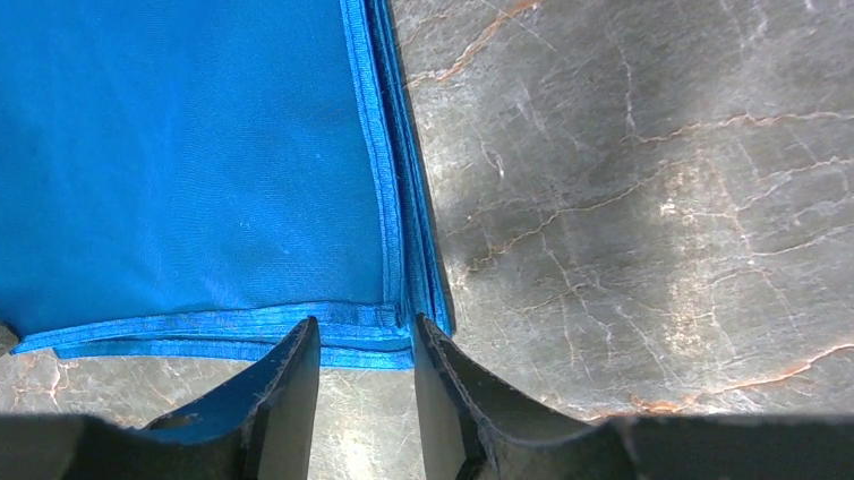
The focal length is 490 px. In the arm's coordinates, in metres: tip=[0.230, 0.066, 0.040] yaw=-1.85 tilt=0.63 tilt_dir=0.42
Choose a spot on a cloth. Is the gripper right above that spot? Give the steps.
Cloth: at (171, 144)
Where the gripper would land: (397, 295)
Gap right in the image ~ -0.103 m
Gap up in the image ~ 0.043 m
Image right, in the arm's axes = (cos(yaw), sin(yaw)) = (cos(-1.85), sin(-1.85)) = (-0.276, -0.961)
Image up, in the arm's axes = (-sin(yaw), cos(yaw)) = (0.961, -0.276)
Move = gap right * image right + gap up * image up = -0.103 * (-0.276, -0.961) + 0.043 * (0.961, -0.276) = (0.070, 0.087) m
Target = tip + move = (0.230, 0.066) + (0.070, 0.087) = (0.300, 0.153) m
Distance to move = sqrt(0.070**2 + 0.087**2) = 0.112 m
Lined up (within 0.02 m)? 0.112 >= 0.02, so no
